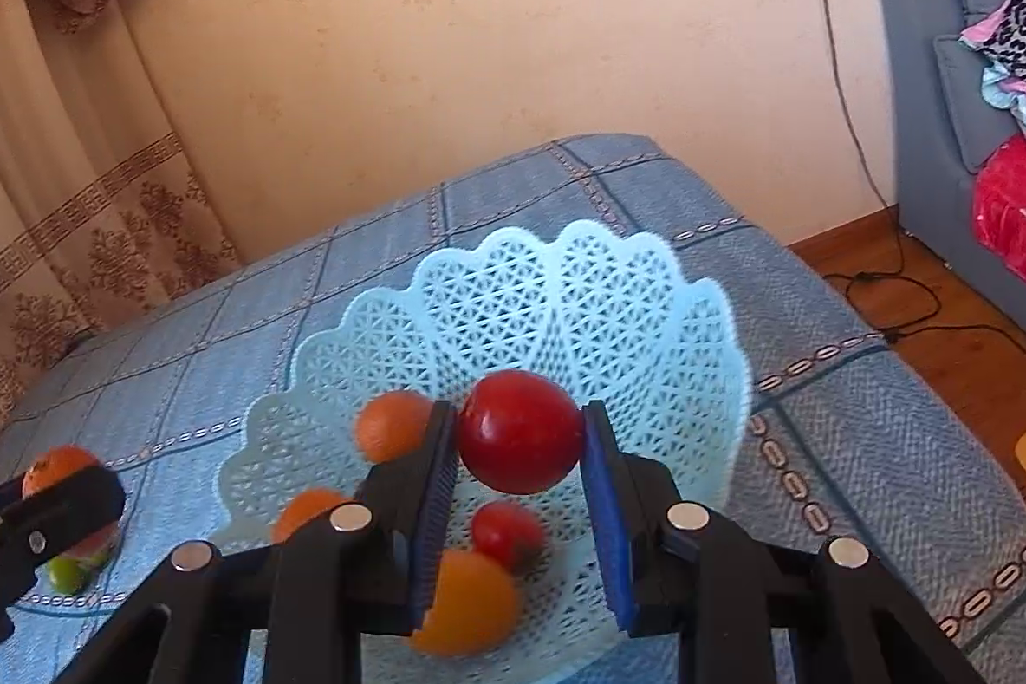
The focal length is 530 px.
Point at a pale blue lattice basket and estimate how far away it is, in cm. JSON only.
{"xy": [599, 313], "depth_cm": 23.4}
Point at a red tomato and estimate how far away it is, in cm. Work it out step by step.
Pixel: (517, 426)
Opposite edges: (463, 405), (576, 462)
Size in the image = √((576 - 463)² + (462 - 405)²) = 127 px
Physical size ≈ 2.8 cm
Distance = focal length · physical size / size in the image = 530 · 2.8 / 127 = 11.7 cm
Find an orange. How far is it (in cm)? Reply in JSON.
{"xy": [474, 614], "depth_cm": 12.9}
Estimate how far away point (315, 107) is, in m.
1.036
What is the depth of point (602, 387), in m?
0.225
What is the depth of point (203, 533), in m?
0.239
